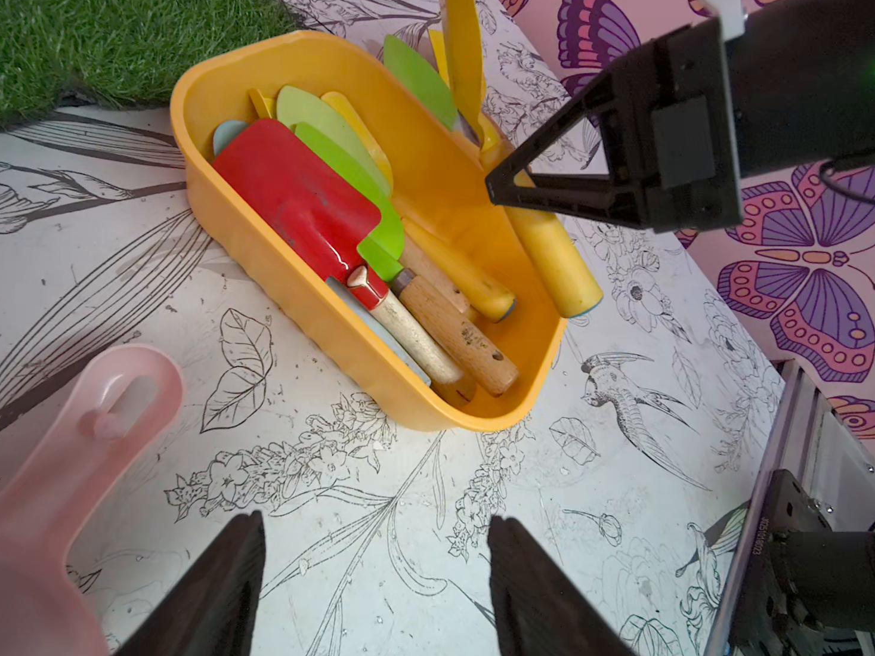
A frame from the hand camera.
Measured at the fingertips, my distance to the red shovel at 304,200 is 16.6 centimeters.
